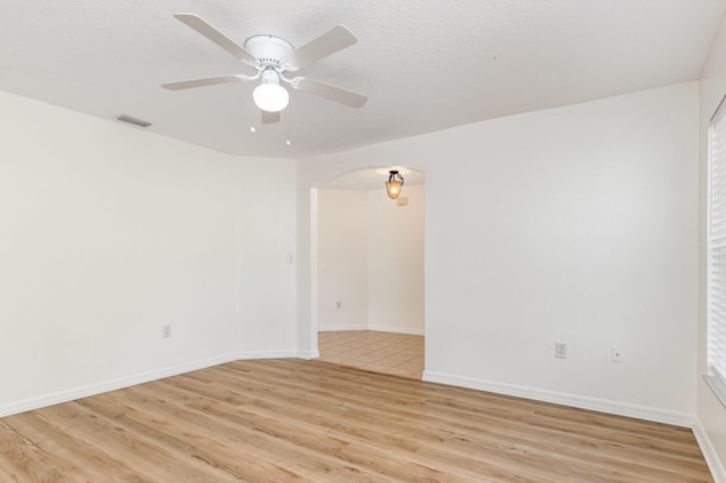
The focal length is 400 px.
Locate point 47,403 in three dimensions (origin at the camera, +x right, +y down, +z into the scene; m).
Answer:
(-2.63, 1.35, 3.30)

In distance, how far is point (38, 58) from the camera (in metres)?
2.61

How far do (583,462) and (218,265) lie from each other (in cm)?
405

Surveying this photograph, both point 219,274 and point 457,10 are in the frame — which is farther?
point 219,274

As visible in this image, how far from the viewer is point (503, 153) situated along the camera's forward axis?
3.69 m

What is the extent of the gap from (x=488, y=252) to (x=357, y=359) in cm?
224

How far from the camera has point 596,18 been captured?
2123 mm

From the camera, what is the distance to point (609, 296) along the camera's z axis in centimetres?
317

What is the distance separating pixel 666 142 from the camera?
2973mm

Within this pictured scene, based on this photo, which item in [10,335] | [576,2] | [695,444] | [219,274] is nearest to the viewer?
[576,2]

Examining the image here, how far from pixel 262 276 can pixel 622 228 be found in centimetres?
390

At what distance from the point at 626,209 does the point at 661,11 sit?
4.96 ft

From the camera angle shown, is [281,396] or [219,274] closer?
[281,396]

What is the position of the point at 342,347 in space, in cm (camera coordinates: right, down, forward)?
(-29, 152, 564)

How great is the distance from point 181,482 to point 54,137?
3030mm

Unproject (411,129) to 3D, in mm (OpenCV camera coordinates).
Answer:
(482, -1117, 3989)

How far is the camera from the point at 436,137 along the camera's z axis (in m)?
4.08

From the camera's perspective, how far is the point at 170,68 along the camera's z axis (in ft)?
8.88

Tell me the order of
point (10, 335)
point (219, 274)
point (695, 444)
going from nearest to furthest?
point (695, 444), point (10, 335), point (219, 274)

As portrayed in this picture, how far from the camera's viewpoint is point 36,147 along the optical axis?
131 inches

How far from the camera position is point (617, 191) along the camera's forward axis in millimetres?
3169

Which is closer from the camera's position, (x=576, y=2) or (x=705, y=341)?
(x=576, y=2)

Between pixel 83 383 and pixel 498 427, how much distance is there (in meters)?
3.57
